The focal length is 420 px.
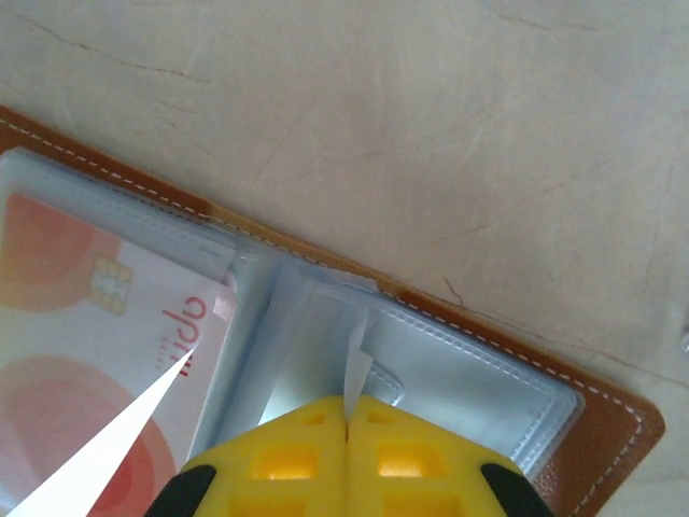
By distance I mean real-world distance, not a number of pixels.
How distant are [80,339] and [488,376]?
3.49 inches

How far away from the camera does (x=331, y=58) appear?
0.080 metres

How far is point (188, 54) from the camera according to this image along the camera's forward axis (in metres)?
0.085

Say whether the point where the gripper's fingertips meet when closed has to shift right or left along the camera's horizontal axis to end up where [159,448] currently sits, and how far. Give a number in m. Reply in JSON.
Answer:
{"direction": "left", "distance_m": 0.042}

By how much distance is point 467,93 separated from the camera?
77mm

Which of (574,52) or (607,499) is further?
(607,499)

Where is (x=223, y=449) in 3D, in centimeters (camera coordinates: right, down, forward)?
(-1.9, 3.1, 6.8)

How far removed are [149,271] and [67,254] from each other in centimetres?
2.0

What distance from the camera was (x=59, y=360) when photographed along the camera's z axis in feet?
0.311

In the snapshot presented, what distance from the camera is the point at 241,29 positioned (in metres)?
0.081

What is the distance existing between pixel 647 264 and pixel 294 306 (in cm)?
6.9

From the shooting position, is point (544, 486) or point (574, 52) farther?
point (544, 486)

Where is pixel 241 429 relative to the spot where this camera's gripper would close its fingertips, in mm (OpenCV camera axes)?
(-24, 3, 3)

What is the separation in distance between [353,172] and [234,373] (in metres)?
0.049

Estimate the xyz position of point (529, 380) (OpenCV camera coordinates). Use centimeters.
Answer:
(4.0, 2.5, 8.8)

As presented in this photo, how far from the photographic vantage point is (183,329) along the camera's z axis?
86mm

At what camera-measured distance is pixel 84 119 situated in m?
0.093

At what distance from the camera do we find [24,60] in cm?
9.2

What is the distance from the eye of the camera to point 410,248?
87mm

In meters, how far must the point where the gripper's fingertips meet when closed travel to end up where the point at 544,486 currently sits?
0.047

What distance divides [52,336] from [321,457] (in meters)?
0.069

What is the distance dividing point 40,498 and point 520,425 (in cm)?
11.8

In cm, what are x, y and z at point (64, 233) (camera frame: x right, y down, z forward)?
(-5.8, -0.6, 8.8)

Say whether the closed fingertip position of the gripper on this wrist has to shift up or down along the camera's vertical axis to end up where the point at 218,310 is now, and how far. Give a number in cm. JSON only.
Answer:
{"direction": "up", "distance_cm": 2.5}
